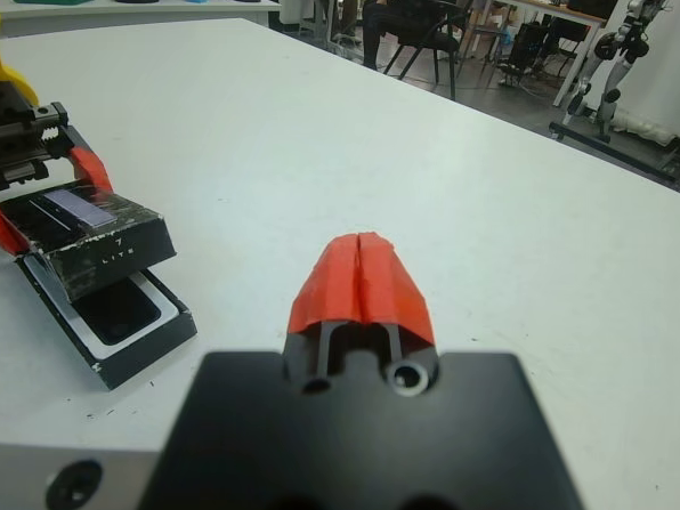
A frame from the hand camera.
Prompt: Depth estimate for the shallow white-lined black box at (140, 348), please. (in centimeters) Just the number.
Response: 17.6

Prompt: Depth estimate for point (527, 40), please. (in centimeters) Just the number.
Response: 414.4

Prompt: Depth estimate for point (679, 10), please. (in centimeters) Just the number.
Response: 253.9

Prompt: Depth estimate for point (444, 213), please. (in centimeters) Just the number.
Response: 32.9

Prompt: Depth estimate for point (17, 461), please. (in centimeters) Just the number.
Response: 14.6

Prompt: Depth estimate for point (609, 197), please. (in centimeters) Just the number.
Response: 39.0

